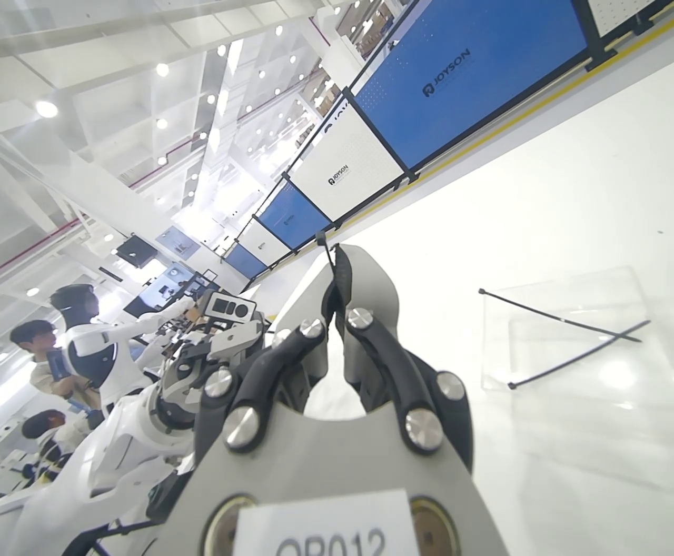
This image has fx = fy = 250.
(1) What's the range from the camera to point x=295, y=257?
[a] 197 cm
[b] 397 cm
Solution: [b] 397 cm
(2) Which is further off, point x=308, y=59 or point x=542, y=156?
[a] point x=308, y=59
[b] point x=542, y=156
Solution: [a] point x=308, y=59
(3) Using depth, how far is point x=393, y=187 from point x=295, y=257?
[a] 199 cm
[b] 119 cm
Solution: [a] 199 cm
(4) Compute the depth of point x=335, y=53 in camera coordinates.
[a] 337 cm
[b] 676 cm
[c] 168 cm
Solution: [b] 676 cm
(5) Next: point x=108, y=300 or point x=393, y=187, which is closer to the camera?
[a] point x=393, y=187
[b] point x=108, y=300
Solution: [a] point x=393, y=187
